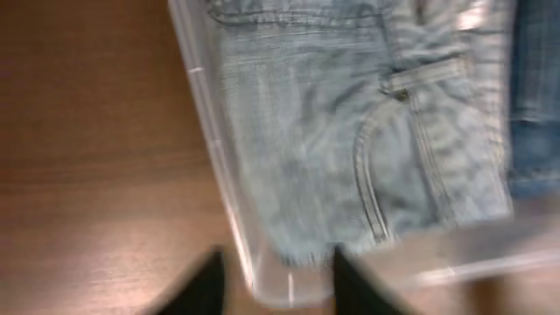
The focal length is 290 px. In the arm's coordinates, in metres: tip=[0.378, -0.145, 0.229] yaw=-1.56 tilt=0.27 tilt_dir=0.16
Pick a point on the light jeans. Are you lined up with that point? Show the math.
Light jeans: pixel (324, 131)
Where the gripper would land: (286, 171)
Gap right in the image: about 0.027 m
Gap up in the image: about 0.032 m
Image right, in the arm's axes = (cos(yaw), sin(yaw)) = (cos(-1.56), sin(-1.56)) = (0.011, -1.000)
Image up, in the arm's axes = (-sin(yaw), cos(yaw)) = (1.000, 0.011)
Move = gap right * image right + gap up * image up = 0.027 * (0.011, -1.000) + 0.032 * (1.000, 0.011) = (0.032, -0.027) m
New position = tip + move = (0.378, -0.145) + (0.032, -0.027) = (0.410, -0.172) m
Length of the move = sqrt(0.032^2 + (-0.027)^2) = 0.042 m
Lined up (within 0.02 m)? 0.042 >= 0.02, so no
